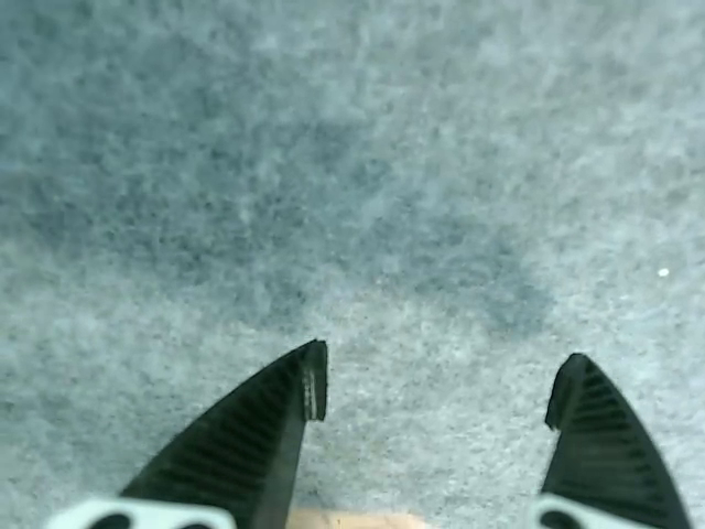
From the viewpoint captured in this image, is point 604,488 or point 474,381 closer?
point 604,488

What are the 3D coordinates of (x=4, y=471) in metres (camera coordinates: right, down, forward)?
(-0.113, 0.064, 0.154)

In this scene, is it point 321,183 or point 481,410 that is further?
point 481,410

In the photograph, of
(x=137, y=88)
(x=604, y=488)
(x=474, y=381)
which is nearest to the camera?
(x=604, y=488)

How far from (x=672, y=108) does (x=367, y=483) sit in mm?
126

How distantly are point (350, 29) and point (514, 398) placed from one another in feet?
0.327

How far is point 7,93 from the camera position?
10.2 centimetres

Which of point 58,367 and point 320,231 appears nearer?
point 320,231

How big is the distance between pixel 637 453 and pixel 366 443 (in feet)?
0.251

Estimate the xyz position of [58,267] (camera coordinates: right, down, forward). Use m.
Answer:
(-0.074, 0.000, 0.120)

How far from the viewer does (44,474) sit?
0.154 m

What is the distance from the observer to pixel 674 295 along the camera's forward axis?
0.119 m

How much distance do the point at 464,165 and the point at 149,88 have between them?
66 millimetres

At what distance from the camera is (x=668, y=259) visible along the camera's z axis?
0.114 metres

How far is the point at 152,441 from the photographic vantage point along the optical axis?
146 millimetres

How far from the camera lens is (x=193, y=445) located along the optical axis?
0.282 feet

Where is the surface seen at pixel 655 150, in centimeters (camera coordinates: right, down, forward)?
(6.0, -2.4, 10.3)

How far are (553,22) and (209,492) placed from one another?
101 mm

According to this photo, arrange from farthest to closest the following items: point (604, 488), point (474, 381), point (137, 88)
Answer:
1. point (474, 381)
2. point (137, 88)
3. point (604, 488)

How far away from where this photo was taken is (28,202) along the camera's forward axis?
0.369ft

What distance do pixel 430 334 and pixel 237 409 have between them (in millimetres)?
52

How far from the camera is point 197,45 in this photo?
0.097 metres

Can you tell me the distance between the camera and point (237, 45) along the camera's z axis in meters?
0.096
